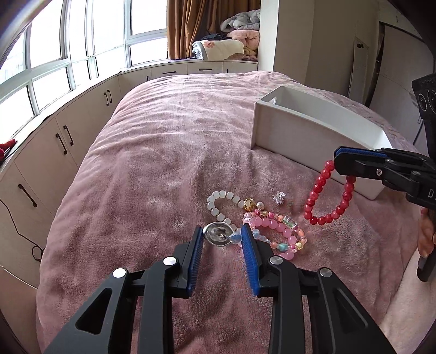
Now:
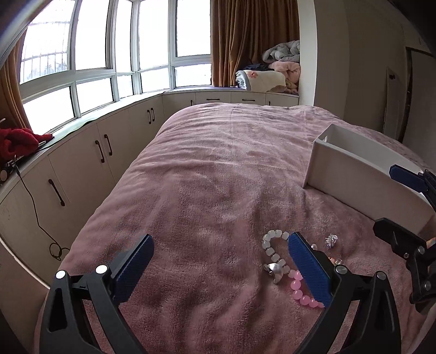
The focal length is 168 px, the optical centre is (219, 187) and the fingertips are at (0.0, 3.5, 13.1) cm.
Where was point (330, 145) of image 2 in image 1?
[274, 106]
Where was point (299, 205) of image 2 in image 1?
[245, 165]
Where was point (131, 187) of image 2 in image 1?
[89, 171]
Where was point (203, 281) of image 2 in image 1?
[155, 246]
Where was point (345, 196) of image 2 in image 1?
[295, 154]
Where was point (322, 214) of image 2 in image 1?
[269, 173]
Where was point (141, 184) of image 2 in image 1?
[97, 166]
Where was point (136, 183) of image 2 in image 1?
[93, 167]
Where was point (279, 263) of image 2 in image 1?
[224, 222]
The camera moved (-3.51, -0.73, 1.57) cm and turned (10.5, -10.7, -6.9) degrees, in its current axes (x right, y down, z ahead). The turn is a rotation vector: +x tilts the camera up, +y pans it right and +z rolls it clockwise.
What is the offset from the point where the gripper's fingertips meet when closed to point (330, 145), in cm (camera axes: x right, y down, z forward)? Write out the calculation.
In image 1: (274, 106)
Lens distortion: too large to triangulate
Estimated depth ≈ 22.2 cm
Right of the camera ≈ 17.9 cm
Down from the camera ≈ -6.8 cm
Offset = (right, down, depth) - fingertips = (17.9, -6.8, 22.2) - (0.0, 3.5, 13.1) = (17.9, -10.3, 9.1) cm
Would closing now pinch that exact spot? no
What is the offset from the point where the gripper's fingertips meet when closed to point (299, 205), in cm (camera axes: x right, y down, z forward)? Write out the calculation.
In image 1: (245, 165)
Lens distortion: too large to triangulate
Estimated depth ≈ 24.7 cm
Right of the camera ≈ 12.9 cm
Down from the camera ≈ 2.8 cm
Offset = (right, down, depth) - fingertips = (12.9, 2.8, 24.7) - (0.0, 3.5, 13.1) = (12.9, -0.7, 11.6) cm
Would closing now pinch that exact spot? no
